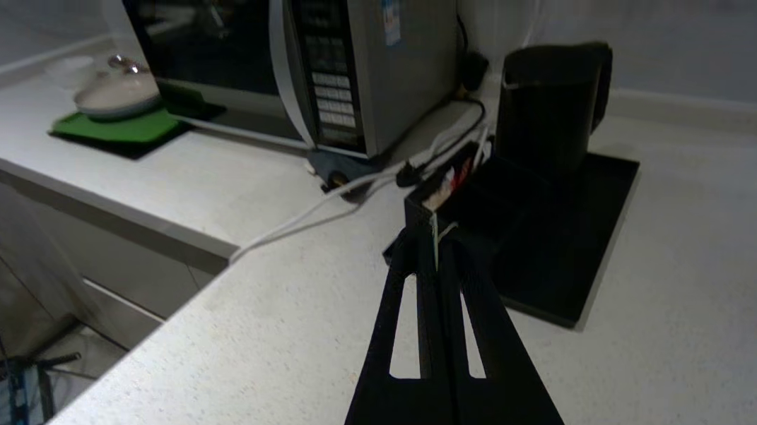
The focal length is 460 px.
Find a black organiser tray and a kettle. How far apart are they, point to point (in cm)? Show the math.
Black organiser tray: at (544, 223), depth ≈ 60.6 cm
Kettle: at (557, 76), depth ≈ 54.4 cm
Gap in the image plane ≈ 16.9 cm
Depth gap = 60.6 - 54.4 = 6.2 cm
Total distance = sqrt(gap in the image plane^2 + depth gap^2) = sqrt(16.9^2 + 6.2^2) = 18.0 cm
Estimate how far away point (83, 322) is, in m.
1.663
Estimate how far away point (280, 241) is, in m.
0.638
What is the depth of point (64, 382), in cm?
122.8
